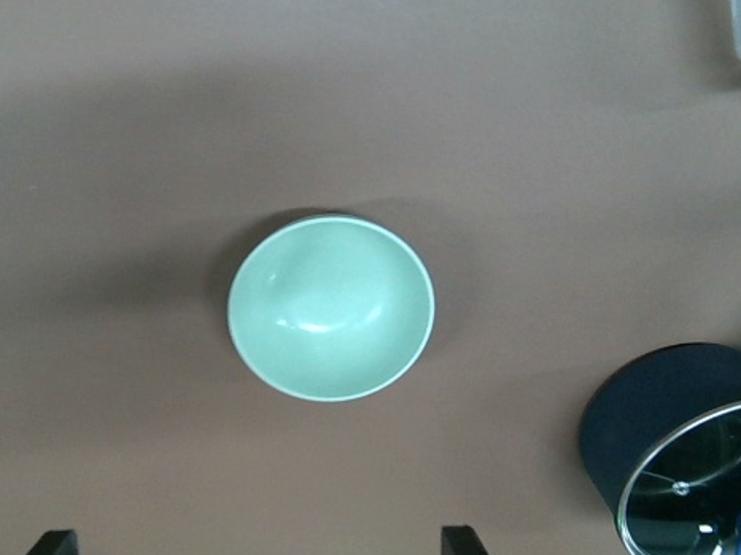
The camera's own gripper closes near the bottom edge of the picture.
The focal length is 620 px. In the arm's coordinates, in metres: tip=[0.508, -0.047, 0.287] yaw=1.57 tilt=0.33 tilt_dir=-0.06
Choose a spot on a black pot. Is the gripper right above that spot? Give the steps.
Black pot: at (697, 460)
Spot straight below the gripper: (289, 213)
Error right in the picture ≈ 0.309 m
Error up in the picture ≈ -0.183 m
Picture right, in the arm's axes = (cos(yaw), sin(yaw)) = (cos(1.57), sin(1.57)) = (0.001, 1.000)
Picture up, in the arm's axes = (-sin(yaw), cos(yaw)) = (-1.000, 0.001)
Move = error right × picture right + error up × picture up = 0.309 × (0.001, 1.000) + (-0.183) × (-1.000, 0.001) = (0.183, 0.309) m
New position = tip + move = (0.508, -0.047) + (0.183, 0.309) = (0.691, 0.262) m
Length of the move = √(0.183² + 0.309²) = 0.359 m
Lined up (within 0.02 m)? 0.359 ≥ 0.02, so no
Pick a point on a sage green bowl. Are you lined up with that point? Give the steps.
Sage green bowl: at (331, 310)
Spot straight below the gripper: (289, 213)
Error right in the picture ≈ 0.030 m
Error up in the picture ≈ -0.072 m
Picture right, in the arm's axes = (cos(yaw), sin(yaw)) = (cos(1.57), sin(1.57)) = (0.001, 1.000)
Picture up, in the arm's axes = (-sin(yaw), cos(yaw)) = (-1.000, 0.001)
Move = error right × picture right + error up × picture up = 0.030 × (0.001, 1.000) + (-0.072) × (-1.000, 0.001) = (0.072, 0.030) m
New position = tip + move = (0.508, -0.047) + (0.072, 0.030) = (0.580, -0.017) m
Length of the move = √(0.072² + 0.030²) = 0.078 m
Lined up (within 0.02 m)? 0.078 ≥ 0.02, so no
